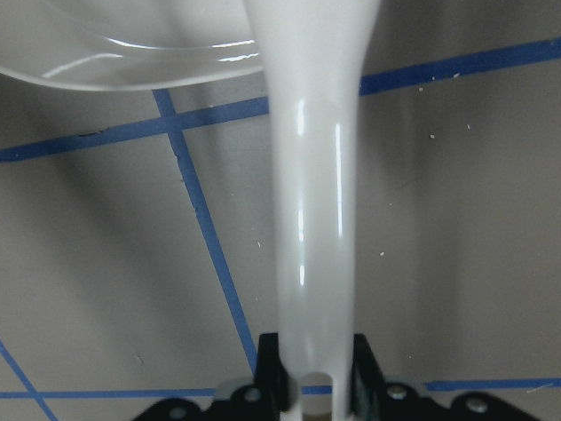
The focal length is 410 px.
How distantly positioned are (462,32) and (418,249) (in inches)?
5.03

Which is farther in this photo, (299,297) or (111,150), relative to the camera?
(111,150)

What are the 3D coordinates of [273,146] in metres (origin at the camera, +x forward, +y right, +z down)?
(0.123, -0.002, -0.019)

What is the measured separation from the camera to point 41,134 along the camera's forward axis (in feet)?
0.866

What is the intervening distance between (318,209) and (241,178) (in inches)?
5.65

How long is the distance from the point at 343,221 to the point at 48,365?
377 mm

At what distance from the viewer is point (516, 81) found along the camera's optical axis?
20.7 cm

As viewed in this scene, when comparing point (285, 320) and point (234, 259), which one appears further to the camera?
point (234, 259)

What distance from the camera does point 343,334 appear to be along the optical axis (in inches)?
5.17

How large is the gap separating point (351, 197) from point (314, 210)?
0.043 feet

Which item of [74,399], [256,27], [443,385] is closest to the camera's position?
[256,27]

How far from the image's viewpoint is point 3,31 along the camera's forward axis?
0.205 metres

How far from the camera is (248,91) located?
230mm

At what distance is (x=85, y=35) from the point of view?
0.226m

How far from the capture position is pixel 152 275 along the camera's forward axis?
0.308m

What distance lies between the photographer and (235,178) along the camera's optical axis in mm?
258

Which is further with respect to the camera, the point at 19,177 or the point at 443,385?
the point at 443,385

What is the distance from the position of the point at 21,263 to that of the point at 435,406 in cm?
32.5

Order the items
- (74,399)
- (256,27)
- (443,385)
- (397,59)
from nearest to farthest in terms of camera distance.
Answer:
(256,27), (397,59), (443,385), (74,399)

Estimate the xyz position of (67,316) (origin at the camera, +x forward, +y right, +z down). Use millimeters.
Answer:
(345, -179, 89)

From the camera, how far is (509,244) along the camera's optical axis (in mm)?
252

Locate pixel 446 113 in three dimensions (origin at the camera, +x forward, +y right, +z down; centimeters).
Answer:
(22.0, 8.9, -5.2)

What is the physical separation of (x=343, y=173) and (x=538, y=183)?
0.169 meters
